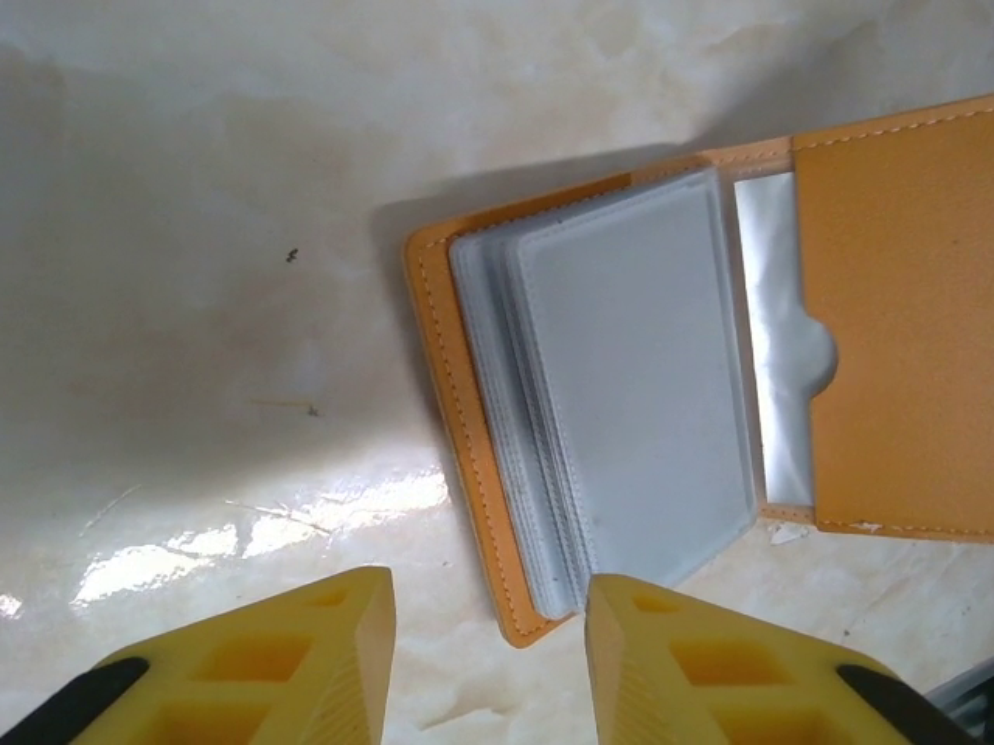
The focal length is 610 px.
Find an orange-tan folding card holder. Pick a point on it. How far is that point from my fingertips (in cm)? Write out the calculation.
Where the fingertips would meet: at (491, 600), depth: about 9.4 cm
Orange-tan folding card holder: at (581, 311), depth: about 12.1 cm
Forward = object depth - fingertip depth = 12.1 - 9.4 = 2.7 cm
Right of the fingertips: about 1.8 cm
Down from the fingertips: about -4.7 cm
Straight-line distance = sqrt(forward^2 + right^2 + down^2) = sqrt(2.7^2 + 1.8^2 + (-4.7)^2) = 5.7 cm
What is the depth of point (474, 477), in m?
0.134
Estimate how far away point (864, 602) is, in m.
0.216
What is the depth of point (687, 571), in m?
0.158
